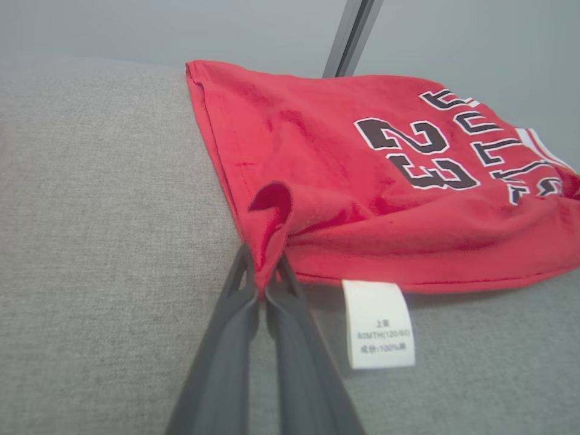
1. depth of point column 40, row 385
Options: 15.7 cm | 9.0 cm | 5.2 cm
9.0 cm
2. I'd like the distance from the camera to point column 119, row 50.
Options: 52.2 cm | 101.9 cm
52.2 cm
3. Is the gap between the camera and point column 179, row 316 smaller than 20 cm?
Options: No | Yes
Yes
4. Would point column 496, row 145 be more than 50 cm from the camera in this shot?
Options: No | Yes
No
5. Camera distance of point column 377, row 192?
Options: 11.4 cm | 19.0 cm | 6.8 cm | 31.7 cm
19.0 cm
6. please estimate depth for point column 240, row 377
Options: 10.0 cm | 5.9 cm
5.9 cm
